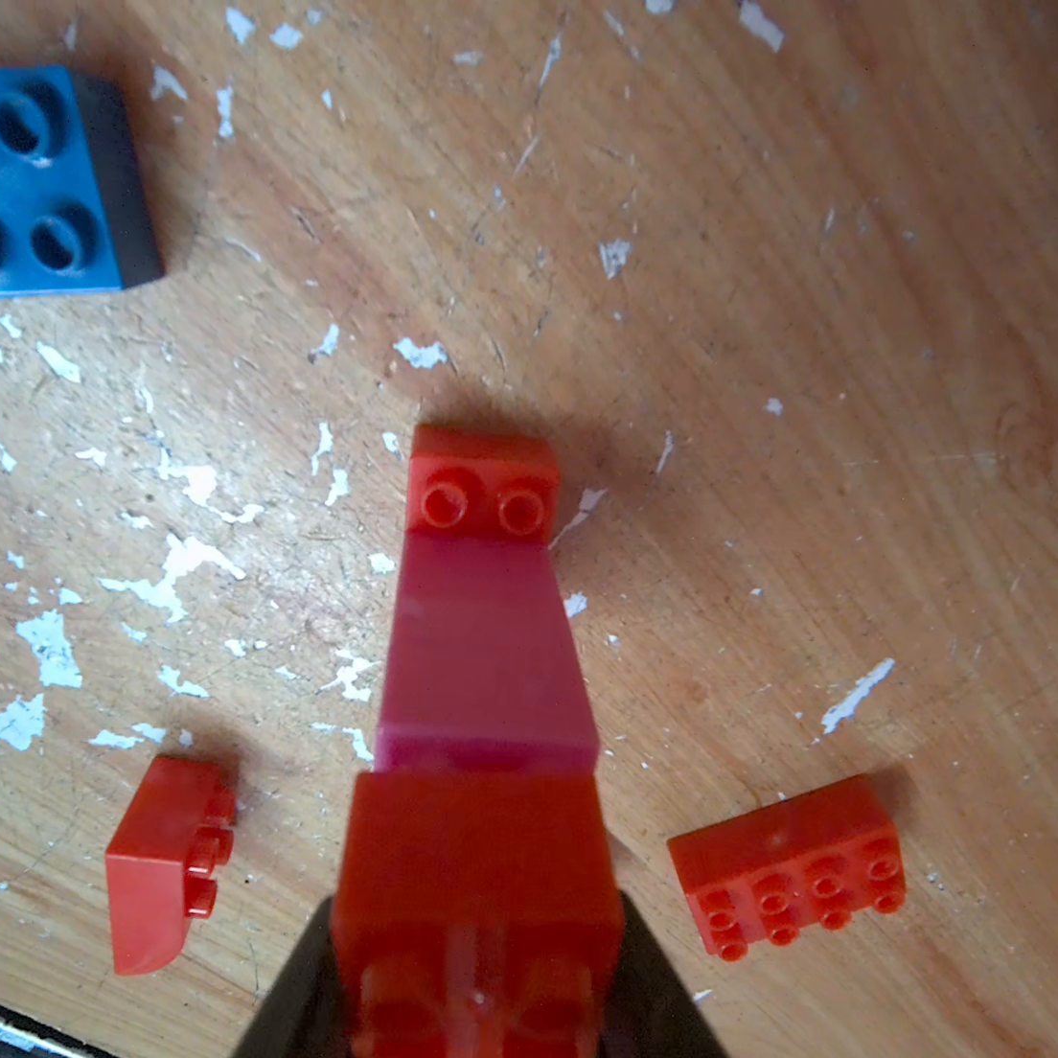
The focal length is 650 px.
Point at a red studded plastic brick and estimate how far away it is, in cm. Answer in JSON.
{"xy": [804, 860], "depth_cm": 19.1}
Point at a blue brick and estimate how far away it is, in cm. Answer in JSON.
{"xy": [11, 141], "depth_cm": 10.4}
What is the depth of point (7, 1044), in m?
0.252
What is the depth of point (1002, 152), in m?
0.129
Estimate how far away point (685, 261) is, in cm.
13.5
